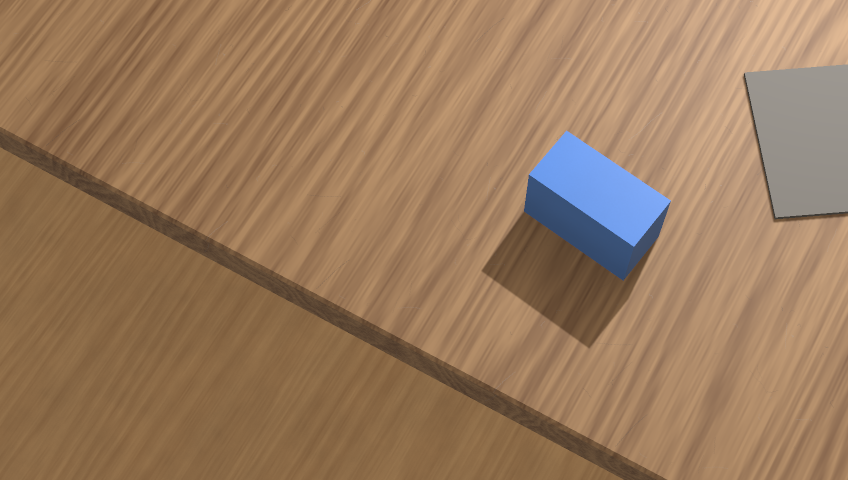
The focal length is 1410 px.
Prompt: Estimate how far from the lens the block at pixel [595, 205] is. I need it in cm. Roughly is fine. Digits only.
Response: 71

Prompt: Is the spot at pixel [532, 184] less than 30cm from the camera? (Y/N)
Response: N

Prompt: How far into the scene is the spot at pixel [411, 55], counting from the camera in cm? Roughly is fine. Digits only.
Response: 80

Prompt: Does the spot at pixel [753, 65] lie beyond 40cm of the camera? (Y/N)
Response: Y

Prompt: Could you estimate how much farther the spot at pixel [344, 446] is from the camera than the spot at pixel [548, 207] in cm? Roughly is fine. Digits only.
Response: 61

Prompt: How far are the spot at pixel [230, 86] and the block at pixel [595, 205] from each other in cm? Roughly is fine. Digits only.
Response: 22

Prompt: Could you tell me how far apart the spot at pixel [411, 55] and the spot at pixel [344, 446] really are in cm? Roughly is fine. Digits only.
Response: 62

